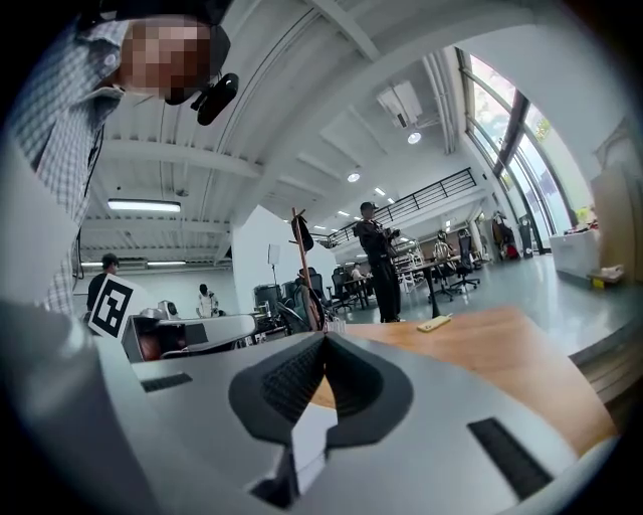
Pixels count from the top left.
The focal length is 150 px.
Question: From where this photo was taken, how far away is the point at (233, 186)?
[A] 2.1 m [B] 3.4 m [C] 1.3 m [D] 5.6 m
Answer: A

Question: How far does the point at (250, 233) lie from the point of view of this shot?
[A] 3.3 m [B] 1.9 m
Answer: A

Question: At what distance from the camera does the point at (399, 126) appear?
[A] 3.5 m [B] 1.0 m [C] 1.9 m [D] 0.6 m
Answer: A

